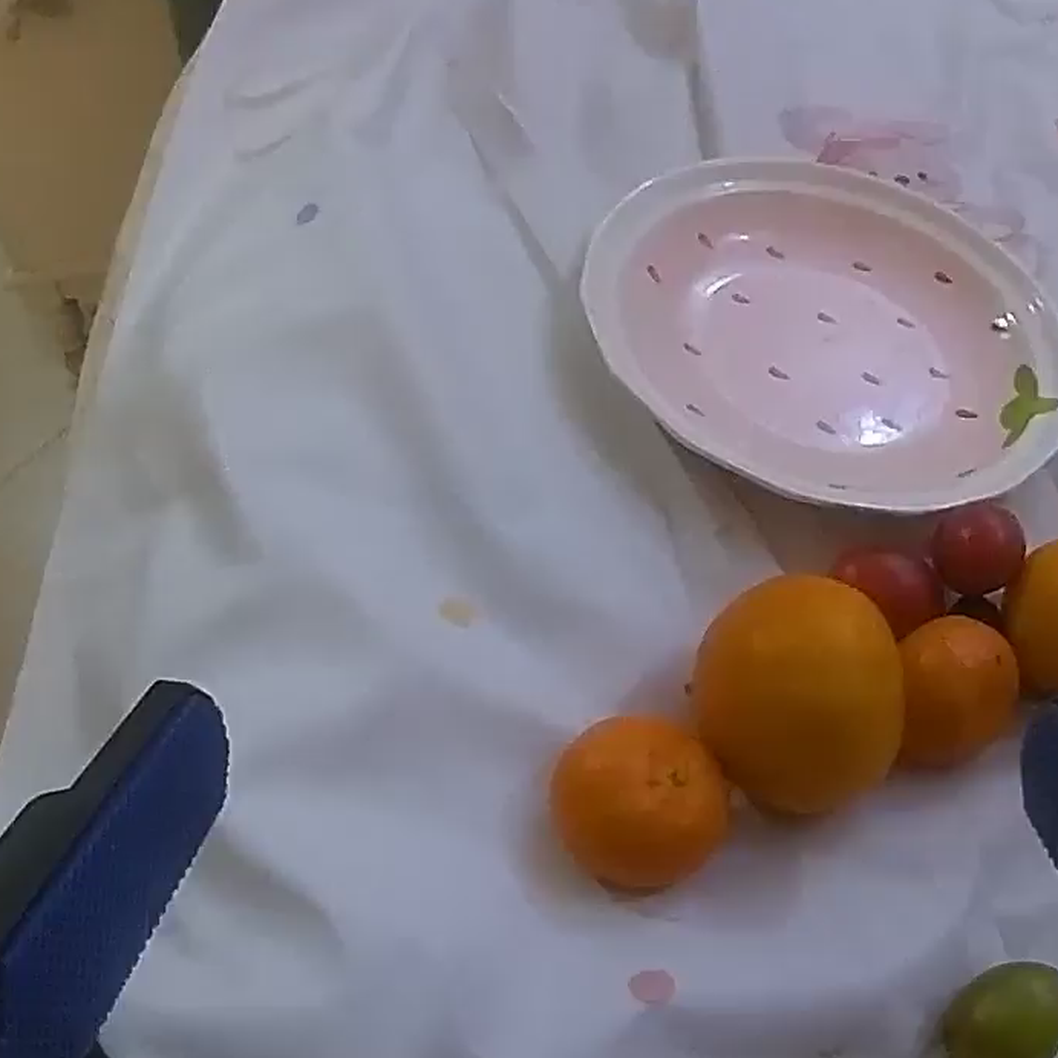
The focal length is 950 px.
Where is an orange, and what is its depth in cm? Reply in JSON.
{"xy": [798, 683], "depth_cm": 22.2}
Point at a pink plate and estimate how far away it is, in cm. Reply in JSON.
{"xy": [824, 331], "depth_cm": 38.5}
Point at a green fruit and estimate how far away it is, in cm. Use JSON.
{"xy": [1011, 1022], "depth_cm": 17.6}
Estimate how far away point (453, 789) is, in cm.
22.6
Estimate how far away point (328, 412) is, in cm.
29.9
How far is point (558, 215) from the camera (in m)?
0.399
